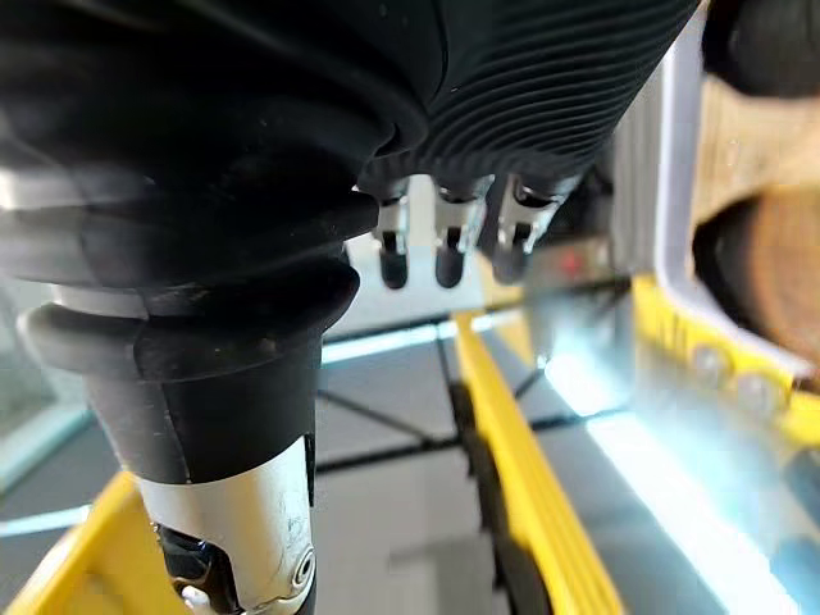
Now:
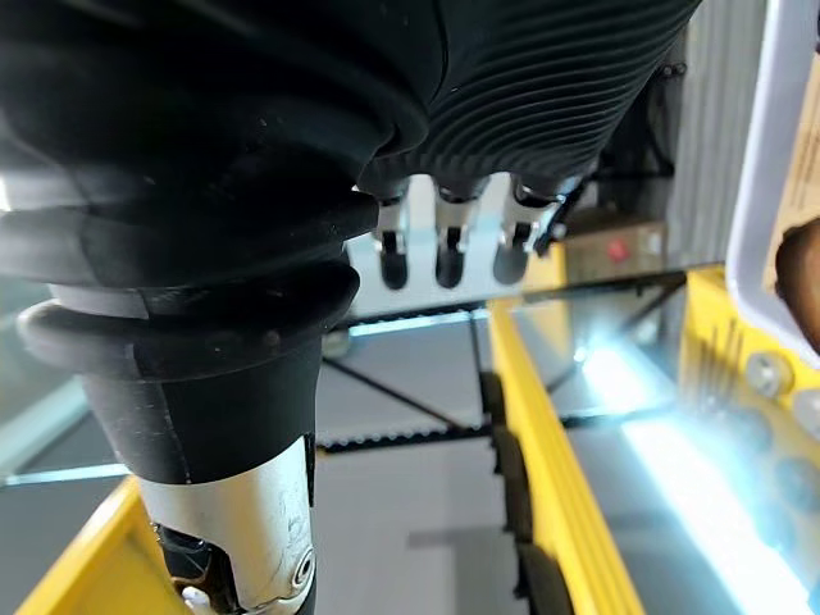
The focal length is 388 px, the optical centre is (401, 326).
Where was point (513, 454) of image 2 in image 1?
[484, 455]
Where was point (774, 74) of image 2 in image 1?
[680, 92]
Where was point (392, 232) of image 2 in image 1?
on the gripper
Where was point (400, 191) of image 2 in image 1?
on the gripper
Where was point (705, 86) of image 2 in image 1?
[636, 109]
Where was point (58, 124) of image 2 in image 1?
on the gripper
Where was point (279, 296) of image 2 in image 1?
on the gripper
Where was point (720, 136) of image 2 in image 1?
[652, 153]
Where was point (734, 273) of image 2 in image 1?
[663, 268]
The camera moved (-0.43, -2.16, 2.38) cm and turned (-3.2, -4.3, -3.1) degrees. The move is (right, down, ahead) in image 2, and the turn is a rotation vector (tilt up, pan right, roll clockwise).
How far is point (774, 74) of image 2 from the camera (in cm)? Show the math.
Same point in image 1: (680, 92)
Lens distortion: too large to triangulate
Depth by eye ≈ 34.0 cm
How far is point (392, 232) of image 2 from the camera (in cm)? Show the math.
Same point in image 1: it moves with the camera, so can't triangulate
Depth by eye ≈ 14.2 cm
